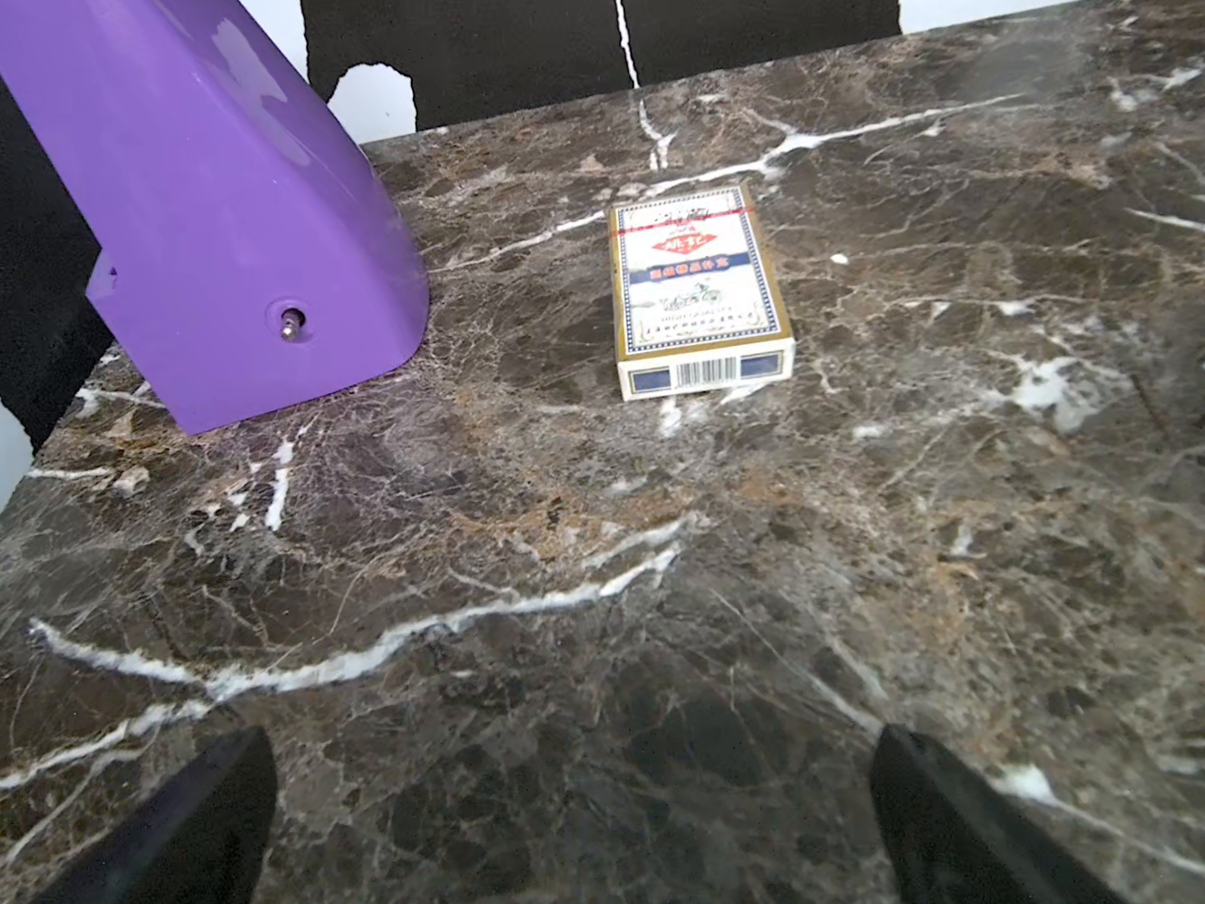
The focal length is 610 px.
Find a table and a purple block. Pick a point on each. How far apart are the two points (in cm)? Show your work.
Table: at (572, 593), depth ≈ 18.2 cm
Purple block: at (175, 130), depth ≈ 17.9 cm
Gap in the image plane ≈ 17.2 cm
Depth gap = 18.2 - 17.9 = 0.3 cm
Total distance = sqrt(gap in the image plane^2 + depth gap^2) = sqrt(17.2^2 + 0.3^2) = 17.2 cm
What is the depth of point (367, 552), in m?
0.206
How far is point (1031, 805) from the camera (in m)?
0.131
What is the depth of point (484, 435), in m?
0.227
